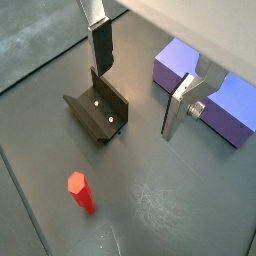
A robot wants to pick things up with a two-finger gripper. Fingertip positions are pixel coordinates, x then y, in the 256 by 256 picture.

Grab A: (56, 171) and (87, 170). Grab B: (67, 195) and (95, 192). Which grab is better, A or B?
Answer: B

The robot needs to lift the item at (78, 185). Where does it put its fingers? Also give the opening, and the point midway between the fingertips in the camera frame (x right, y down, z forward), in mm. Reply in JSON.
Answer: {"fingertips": [[67, 206], [94, 178]], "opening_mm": 46, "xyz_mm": [-62, 69, 222]}

